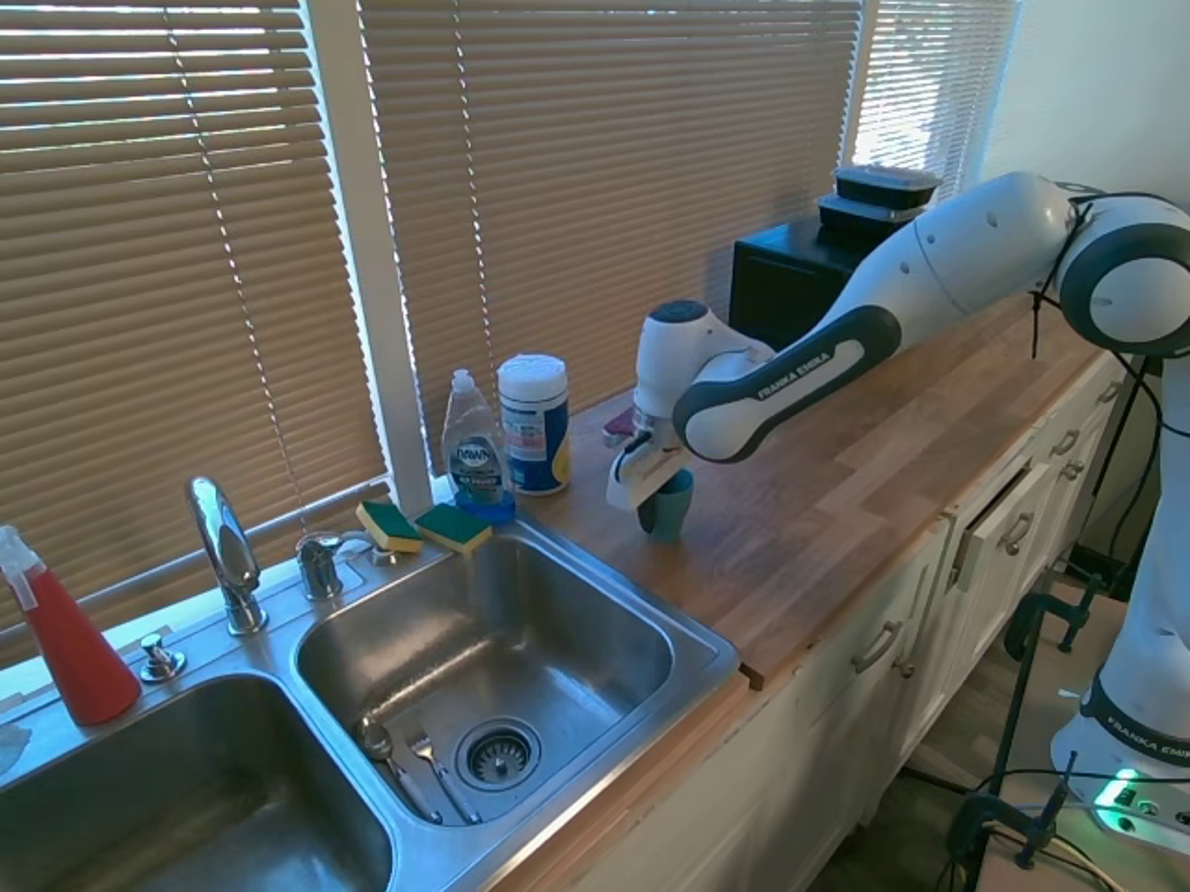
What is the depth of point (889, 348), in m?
0.72
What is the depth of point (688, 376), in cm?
88.9
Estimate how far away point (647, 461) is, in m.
0.94
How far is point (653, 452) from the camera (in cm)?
94.9
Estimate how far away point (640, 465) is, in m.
0.93
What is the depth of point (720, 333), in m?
0.87
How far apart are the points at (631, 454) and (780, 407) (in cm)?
22.1
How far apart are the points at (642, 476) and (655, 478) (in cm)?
3.5
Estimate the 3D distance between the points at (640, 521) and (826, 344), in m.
0.43
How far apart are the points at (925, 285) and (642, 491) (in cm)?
41.9
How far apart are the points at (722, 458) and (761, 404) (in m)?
0.08
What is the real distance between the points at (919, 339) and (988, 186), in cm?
14.6
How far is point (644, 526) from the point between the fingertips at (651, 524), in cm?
2.0
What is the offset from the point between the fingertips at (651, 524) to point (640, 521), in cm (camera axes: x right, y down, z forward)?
-1.7, -0.7, -1.9
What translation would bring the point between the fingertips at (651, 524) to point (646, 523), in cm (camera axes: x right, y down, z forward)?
-1.0, -0.5, -2.5
